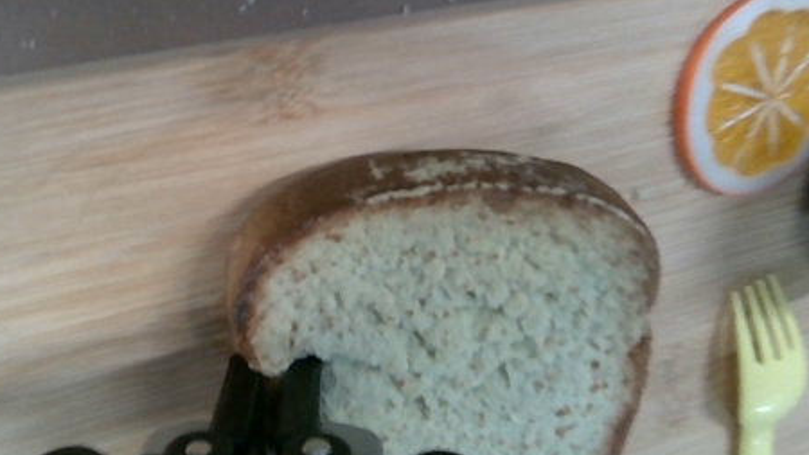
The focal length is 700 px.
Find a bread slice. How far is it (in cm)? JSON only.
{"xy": [470, 290], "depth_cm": 14.9}
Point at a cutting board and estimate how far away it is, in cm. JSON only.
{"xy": [15, 240], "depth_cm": 14.4}
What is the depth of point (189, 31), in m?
0.156
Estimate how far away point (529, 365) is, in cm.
15.8
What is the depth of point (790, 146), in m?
0.197
